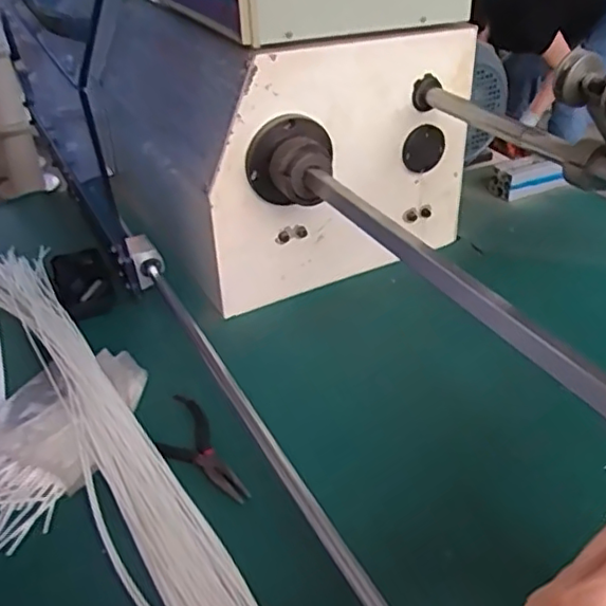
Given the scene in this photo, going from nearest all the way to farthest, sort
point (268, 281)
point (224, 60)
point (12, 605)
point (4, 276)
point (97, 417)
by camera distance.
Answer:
point (12, 605) → point (97, 417) → point (224, 60) → point (268, 281) → point (4, 276)

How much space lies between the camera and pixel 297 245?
2.230ft

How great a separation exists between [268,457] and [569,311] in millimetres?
438

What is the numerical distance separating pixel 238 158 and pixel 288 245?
119mm

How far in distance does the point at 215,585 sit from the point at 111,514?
106 millimetres

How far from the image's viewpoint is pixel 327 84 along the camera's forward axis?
1.969ft

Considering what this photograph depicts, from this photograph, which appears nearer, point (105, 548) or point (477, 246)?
point (105, 548)

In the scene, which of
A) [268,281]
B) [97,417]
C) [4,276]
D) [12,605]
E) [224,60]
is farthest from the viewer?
[4,276]

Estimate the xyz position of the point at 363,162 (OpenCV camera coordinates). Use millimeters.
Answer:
(64, -149, 664)

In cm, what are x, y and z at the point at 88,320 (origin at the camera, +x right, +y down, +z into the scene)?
(-21.6, 1.6, 68.5)

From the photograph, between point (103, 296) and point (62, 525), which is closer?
point (62, 525)

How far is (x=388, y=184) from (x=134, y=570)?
44.2cm

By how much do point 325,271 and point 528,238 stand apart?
0.289 m

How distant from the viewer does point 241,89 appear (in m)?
0.564

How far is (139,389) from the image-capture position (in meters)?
0.592

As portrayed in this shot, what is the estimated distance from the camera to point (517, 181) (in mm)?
890

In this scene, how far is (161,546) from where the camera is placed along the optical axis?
0.455m

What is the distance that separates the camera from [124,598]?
0.437 metres

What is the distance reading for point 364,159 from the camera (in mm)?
664

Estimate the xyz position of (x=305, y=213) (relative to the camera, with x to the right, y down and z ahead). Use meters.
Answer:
(0.003, -0.094, 0.661)

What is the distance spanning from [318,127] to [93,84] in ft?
1.381

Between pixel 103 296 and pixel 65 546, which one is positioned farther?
pixel 103 296

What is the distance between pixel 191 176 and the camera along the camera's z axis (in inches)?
24.37
